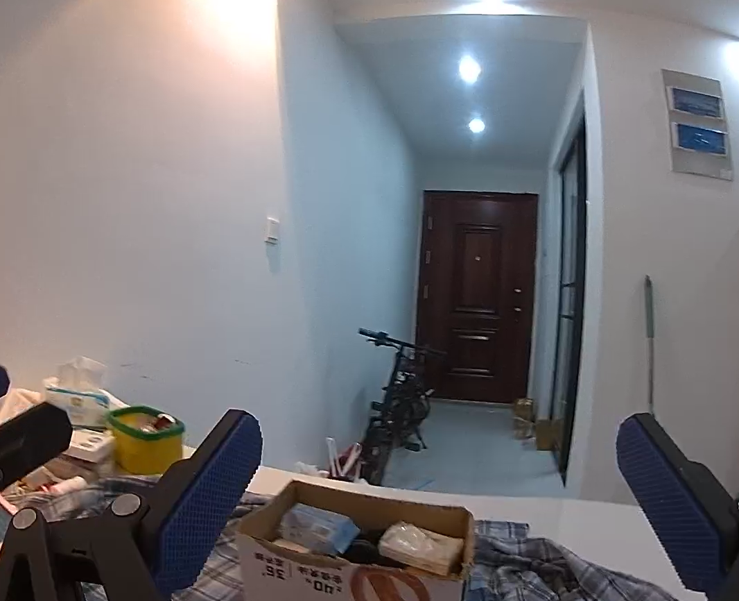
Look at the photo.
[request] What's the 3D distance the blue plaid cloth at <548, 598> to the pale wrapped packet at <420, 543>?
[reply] 0.5 feet
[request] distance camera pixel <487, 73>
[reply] 7.5 feet
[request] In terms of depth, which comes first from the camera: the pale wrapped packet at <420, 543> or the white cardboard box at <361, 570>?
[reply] The white cardboard box
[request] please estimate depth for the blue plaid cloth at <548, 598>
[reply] 1.0 feet
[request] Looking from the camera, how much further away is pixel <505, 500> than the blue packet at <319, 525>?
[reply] 0.8 feet
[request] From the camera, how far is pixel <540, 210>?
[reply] 13.1 feet
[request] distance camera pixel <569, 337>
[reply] 8.5 feet
